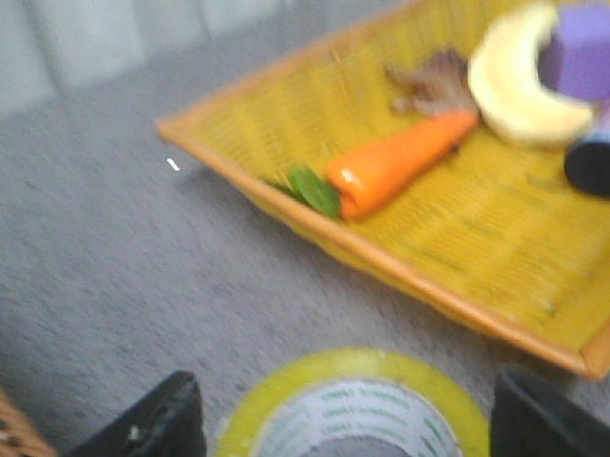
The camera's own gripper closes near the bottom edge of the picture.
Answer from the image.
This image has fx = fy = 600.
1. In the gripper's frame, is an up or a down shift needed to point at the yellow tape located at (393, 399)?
down
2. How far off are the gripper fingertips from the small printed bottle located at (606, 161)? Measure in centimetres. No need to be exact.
about 34 centimetres
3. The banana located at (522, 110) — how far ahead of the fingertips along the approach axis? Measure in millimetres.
about 351 millimetres
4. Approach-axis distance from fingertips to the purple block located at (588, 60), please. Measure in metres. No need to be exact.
about 0.38 metres
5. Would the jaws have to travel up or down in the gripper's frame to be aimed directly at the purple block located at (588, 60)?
up
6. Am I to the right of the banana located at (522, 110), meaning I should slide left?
no
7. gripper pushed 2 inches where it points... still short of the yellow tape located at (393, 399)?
yes
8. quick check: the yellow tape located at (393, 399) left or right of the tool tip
right
